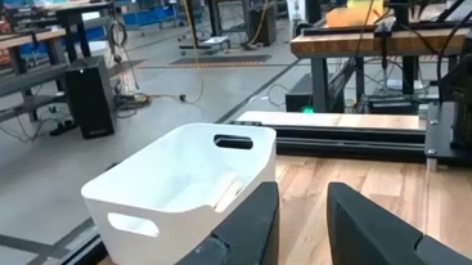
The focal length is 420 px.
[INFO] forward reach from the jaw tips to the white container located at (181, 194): 370 millimetres
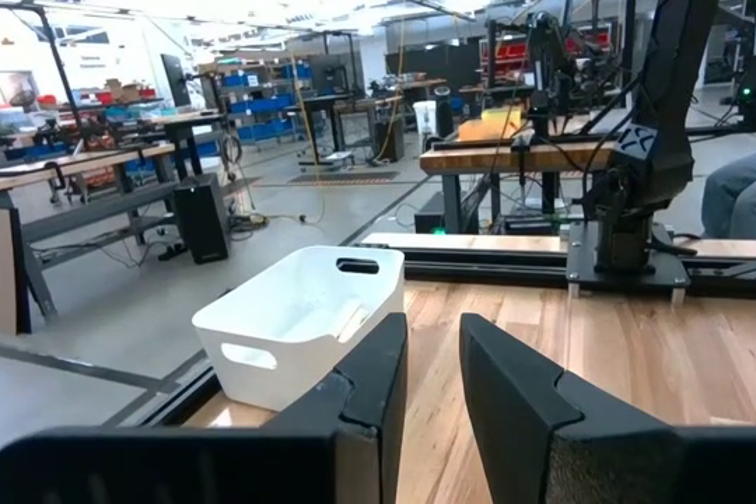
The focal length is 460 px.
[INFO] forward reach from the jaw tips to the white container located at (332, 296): 395 millimetres
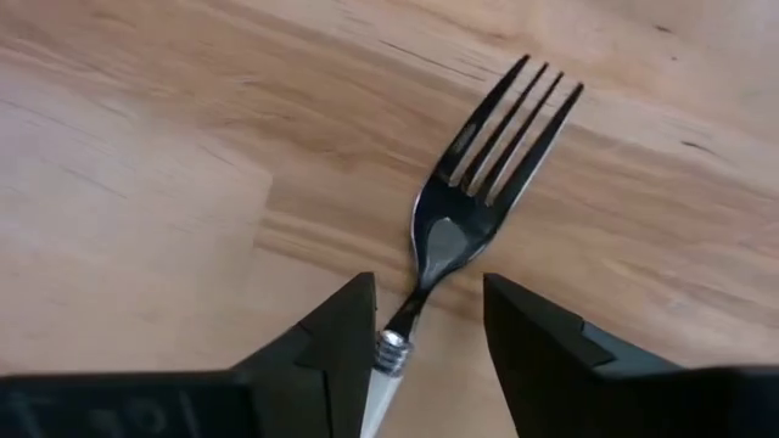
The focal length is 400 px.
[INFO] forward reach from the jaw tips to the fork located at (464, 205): 9 millimetres
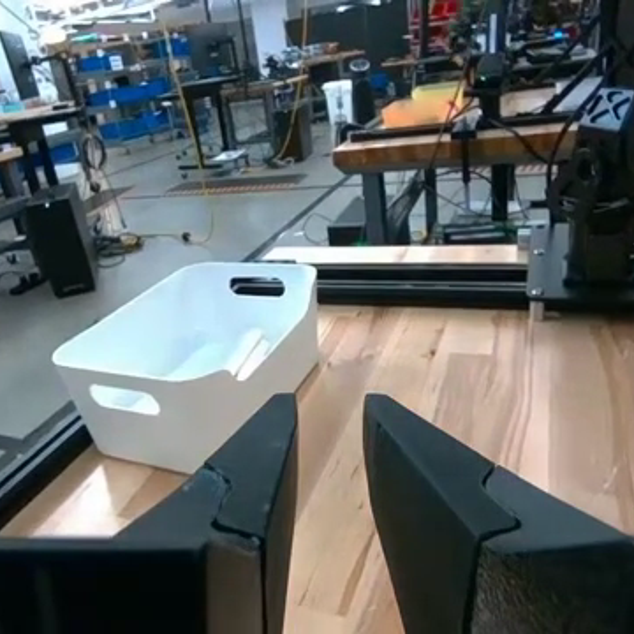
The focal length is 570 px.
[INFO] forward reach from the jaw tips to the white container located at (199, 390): 219 millimetres
